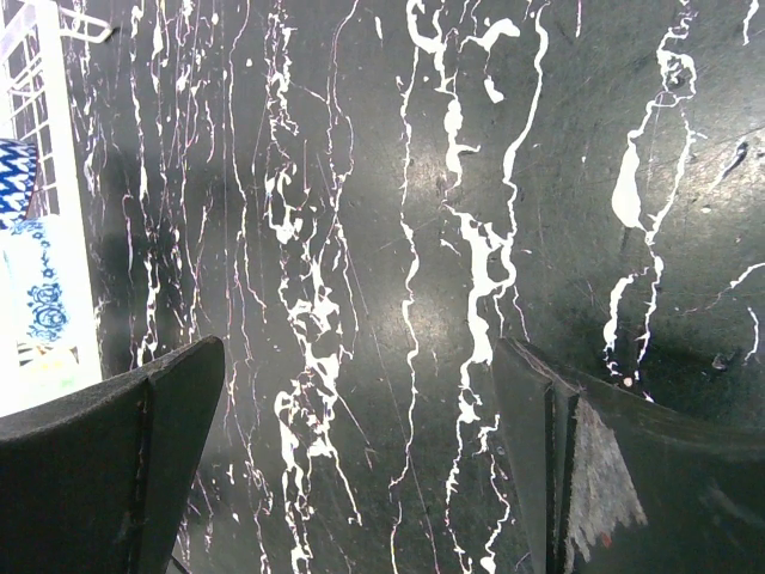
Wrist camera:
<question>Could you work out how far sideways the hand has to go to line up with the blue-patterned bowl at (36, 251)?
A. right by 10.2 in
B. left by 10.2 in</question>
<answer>B</answer>
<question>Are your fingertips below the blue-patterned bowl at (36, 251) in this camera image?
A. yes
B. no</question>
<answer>A</answer>
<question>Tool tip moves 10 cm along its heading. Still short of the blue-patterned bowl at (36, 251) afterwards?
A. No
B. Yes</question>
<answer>B</answer>
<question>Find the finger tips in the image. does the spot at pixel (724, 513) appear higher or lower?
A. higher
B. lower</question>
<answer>B</answer>
